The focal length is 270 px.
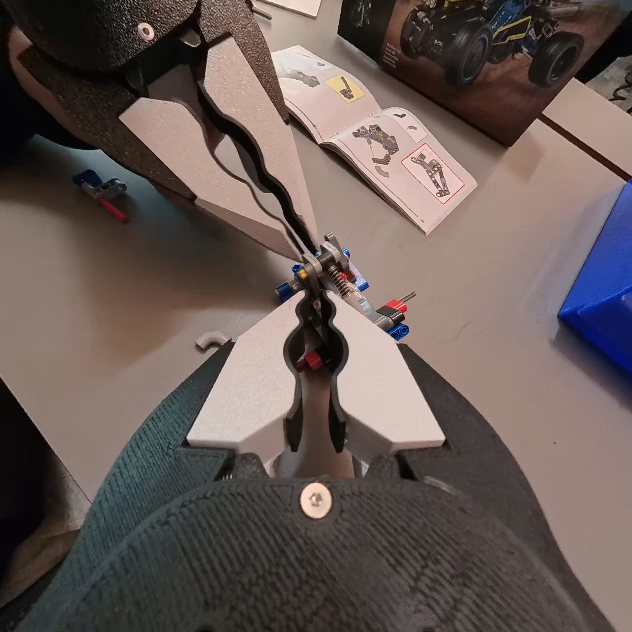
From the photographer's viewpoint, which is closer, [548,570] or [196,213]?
[548,570]

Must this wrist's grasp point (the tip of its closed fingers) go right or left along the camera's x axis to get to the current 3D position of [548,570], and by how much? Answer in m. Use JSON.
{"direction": "right", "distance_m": 0.039}

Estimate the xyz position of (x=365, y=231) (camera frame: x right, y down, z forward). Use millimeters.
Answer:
(42, -72, 226)

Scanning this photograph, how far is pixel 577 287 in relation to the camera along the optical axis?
9.20 inches

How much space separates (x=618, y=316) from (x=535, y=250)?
0.10 m

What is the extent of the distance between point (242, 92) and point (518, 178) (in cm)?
31.3

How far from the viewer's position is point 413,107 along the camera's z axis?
309 millimetres

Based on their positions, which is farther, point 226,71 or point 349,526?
point 226,71

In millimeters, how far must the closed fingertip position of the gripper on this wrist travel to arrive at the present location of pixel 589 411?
227

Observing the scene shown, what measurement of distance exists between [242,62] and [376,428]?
164 mm

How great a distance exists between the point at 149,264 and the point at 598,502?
338mm

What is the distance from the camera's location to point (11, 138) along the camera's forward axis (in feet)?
0.60

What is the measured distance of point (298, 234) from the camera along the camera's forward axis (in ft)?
0.51

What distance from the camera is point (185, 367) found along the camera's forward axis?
6.33 inches

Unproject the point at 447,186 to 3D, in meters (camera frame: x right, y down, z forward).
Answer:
(0.131, -0.129, 0.264)

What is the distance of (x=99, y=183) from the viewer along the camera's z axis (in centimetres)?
19.4

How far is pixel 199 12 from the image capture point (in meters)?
0.11

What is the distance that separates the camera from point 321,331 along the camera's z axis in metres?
0.17

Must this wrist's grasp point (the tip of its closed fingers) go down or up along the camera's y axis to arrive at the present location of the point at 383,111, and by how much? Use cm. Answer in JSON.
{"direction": "up", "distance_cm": 20.0}

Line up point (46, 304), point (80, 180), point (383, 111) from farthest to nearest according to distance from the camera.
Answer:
1. point (383, 111)
2. point (80, 180)
3. point (46, 304)

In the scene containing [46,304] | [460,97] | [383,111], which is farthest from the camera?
[460,97]

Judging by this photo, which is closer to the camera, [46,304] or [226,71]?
[226,71]

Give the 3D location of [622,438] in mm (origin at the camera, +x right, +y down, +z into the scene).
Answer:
(226, 90, 195)

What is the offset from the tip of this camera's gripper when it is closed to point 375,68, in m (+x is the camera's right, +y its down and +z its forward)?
(0.074, -0.290, 0.174)

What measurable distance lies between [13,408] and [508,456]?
0.24 m

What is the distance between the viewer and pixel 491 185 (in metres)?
0.28

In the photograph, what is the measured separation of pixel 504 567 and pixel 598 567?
0.21 meters
